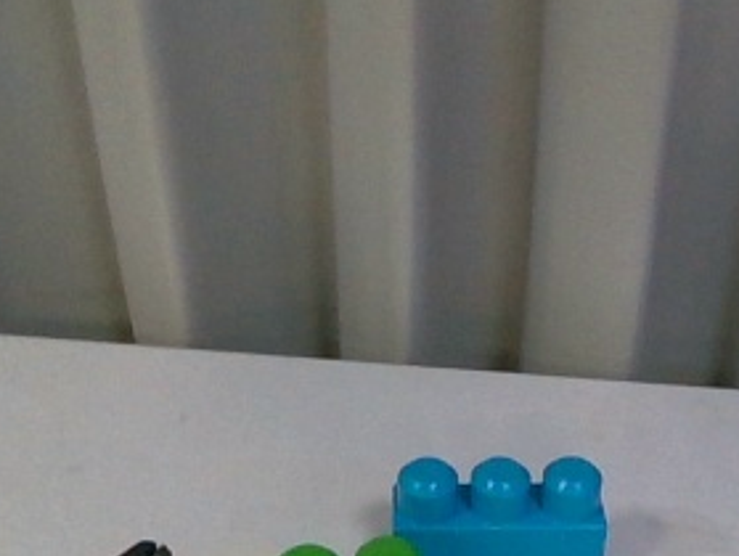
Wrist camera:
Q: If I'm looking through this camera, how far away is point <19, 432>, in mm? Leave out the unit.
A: 605
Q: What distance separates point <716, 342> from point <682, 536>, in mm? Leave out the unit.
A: 224
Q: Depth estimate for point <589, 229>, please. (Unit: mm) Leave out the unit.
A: 643
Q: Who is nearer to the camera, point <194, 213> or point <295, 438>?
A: point <295, 438>
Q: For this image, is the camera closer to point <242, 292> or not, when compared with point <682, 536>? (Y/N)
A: N.
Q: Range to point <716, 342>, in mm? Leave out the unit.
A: 703
